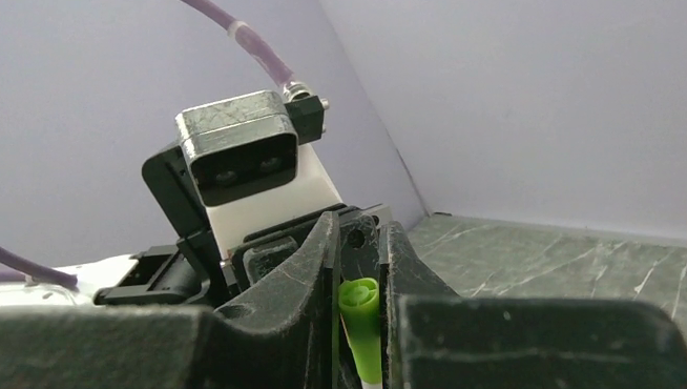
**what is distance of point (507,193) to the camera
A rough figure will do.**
Estimated at 32 inches.

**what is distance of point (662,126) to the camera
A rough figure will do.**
Estimated at 21 inches.

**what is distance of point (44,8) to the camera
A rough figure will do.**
Estimated at 26 inches.

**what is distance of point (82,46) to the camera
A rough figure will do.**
Estimated at 27 inches.

